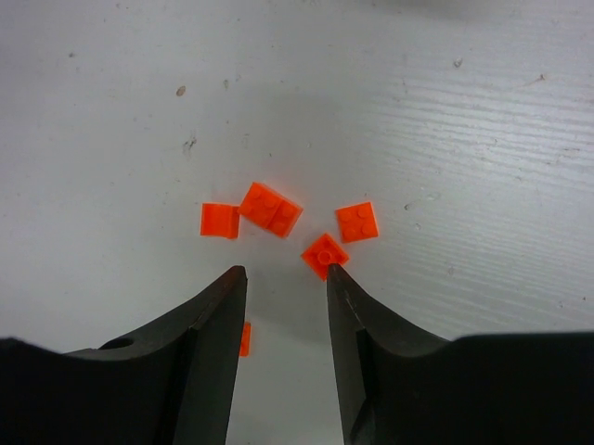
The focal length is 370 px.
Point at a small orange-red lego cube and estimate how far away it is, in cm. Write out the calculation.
Position in the image: (325, 252)
Endpoints: (313, 268), (338, 245)
Apparent size = sqrt((338 - 313)**2 + (268 - 245)**2) = 34 px
Actual size ~ 1.6 cm
Distance = focal length * actual size / apparent size = 370 * 1.6 / 34 = 17.4 cm
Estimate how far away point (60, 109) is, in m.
0.200
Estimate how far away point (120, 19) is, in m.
0.188
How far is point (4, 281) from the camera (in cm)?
21.7
